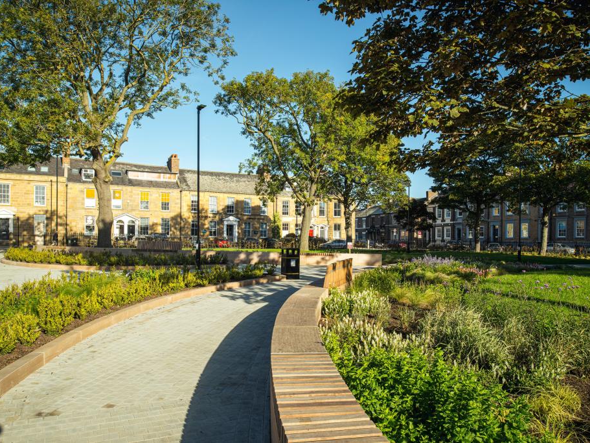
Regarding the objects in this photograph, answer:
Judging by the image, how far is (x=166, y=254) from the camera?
21123mm

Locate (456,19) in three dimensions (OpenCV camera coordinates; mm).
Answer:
(2331, -2899, 5694)

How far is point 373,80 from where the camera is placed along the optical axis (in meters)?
5.52

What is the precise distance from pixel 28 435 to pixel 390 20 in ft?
22.8

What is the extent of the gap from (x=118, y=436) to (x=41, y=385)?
1.95 metres

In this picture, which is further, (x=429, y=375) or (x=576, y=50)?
(x=576, y=50)

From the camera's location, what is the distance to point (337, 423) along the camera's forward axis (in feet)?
7.67

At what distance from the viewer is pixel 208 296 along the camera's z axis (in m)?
11.7

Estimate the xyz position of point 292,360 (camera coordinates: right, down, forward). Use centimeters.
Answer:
(-2, 127, 362)

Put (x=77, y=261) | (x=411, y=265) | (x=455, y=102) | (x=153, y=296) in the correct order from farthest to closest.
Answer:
(x=77, y=261), (x=411, y=265), (x=153, y=296), (x=455, y=102)

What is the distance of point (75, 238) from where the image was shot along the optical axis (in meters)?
35.9

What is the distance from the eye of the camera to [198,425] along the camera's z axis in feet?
13.5

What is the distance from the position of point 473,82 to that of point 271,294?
833 cm

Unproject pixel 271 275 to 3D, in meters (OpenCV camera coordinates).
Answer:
(-0.95, 2.16, 15.68)

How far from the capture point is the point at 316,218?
178ft

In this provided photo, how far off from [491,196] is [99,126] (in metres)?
31.4

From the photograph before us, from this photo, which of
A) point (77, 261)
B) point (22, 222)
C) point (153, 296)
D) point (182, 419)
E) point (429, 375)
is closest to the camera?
point (429, 375)

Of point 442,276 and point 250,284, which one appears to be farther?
point 250,284

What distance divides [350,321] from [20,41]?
24.0 m

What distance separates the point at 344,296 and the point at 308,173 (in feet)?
67.8

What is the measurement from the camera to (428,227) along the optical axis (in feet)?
143

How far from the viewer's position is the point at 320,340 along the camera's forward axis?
4.30 meters

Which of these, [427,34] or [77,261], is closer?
[427,34]
